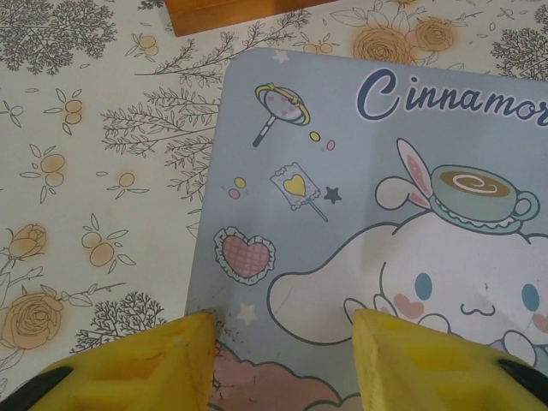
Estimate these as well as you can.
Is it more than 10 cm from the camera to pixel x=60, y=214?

yes

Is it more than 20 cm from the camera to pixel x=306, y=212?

no

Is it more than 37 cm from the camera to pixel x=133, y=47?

no

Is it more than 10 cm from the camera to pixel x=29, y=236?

yes

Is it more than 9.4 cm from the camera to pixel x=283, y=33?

yes

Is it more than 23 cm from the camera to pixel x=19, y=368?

no

